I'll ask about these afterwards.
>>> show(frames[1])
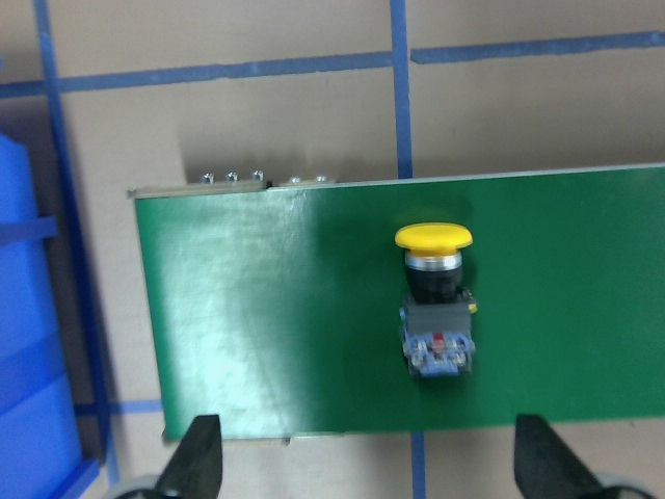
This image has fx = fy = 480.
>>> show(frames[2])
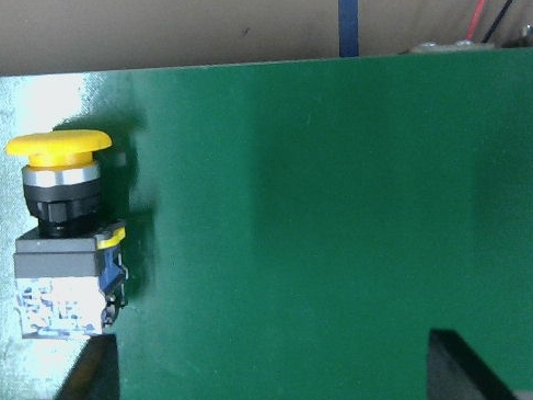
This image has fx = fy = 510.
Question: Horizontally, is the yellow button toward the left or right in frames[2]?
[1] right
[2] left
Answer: 2

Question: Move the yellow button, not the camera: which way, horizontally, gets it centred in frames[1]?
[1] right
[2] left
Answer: 2

